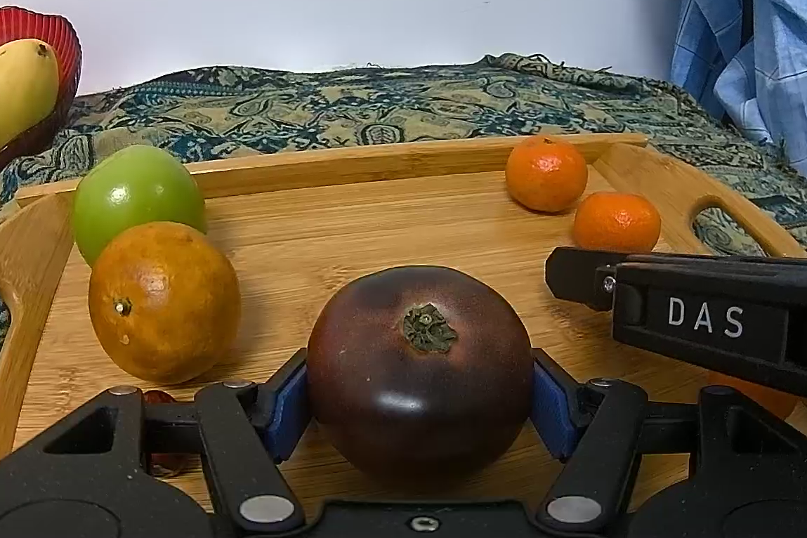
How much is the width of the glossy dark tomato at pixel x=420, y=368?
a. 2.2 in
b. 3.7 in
a. 2.2 in
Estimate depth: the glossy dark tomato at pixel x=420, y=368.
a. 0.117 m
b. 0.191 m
a. 0.117 m
